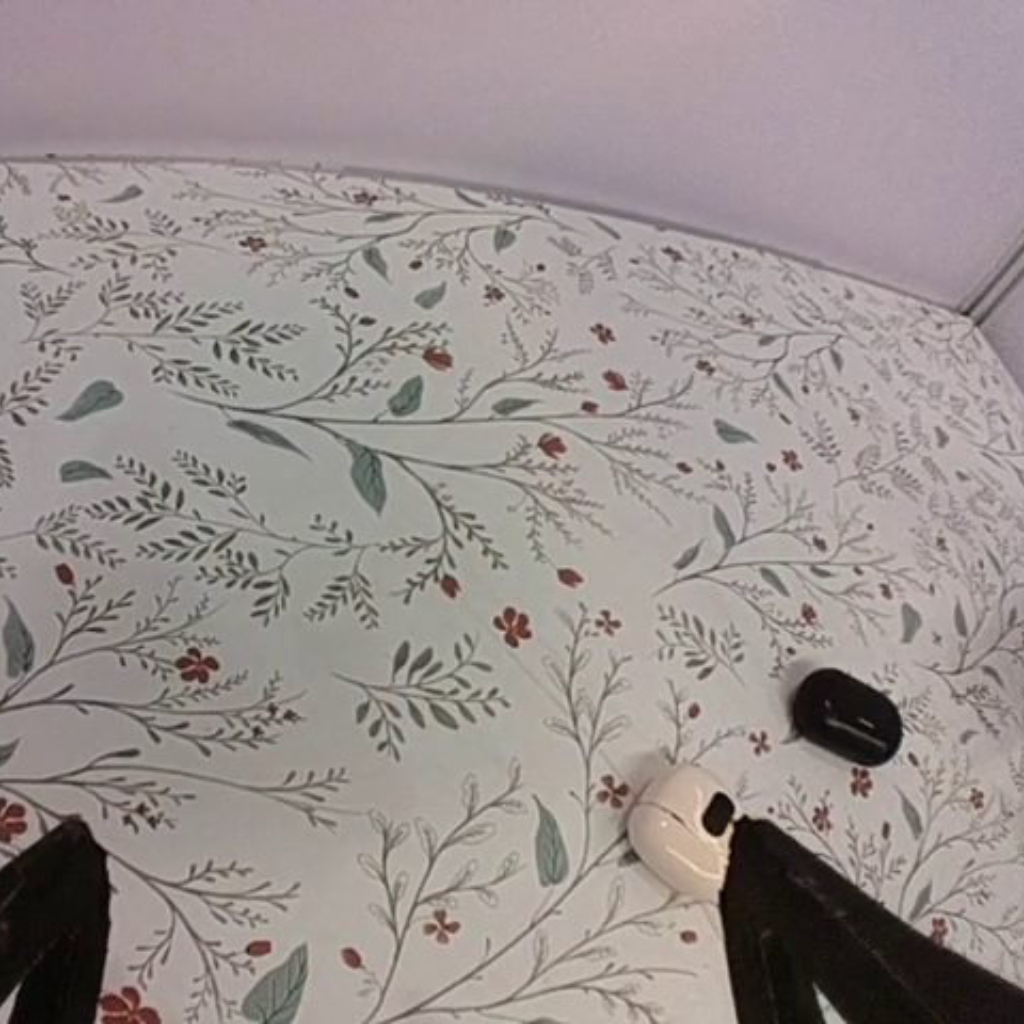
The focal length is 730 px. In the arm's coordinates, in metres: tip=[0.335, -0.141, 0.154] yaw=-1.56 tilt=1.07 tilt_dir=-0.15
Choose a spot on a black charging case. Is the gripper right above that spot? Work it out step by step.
Black charging case: pixel (843, 715)
Spot straight below the gripper: (294, 909)
Error right in the image ~ 0.240 m
Error up in the image ~ 0.070 m
Image right, in the arm's axes = (cos(yaw), sin(yaw)) = (cos(-1.56), sin(-1.56)) = (0.011, -1.000)
Image up, in the arm's axes = (-sin(yaw), cos(yaw)) = (1.000, 0.011)
Move = error right * image right + error up * image up = 0.240 * (0.011, -1.000) + 0.070 * (1.000, 0.011) = (0.073, -0.239) m
Goal = tip + move = (0.335, -0.141) + (0.073, -0.239) = (0.408, -0.380) m
Distance to move = sqrt(0.073**2 + (-0.239)**2) = 0.250 m
Lined up (within 0.02 m)? 0.250 >= 0.02, so no
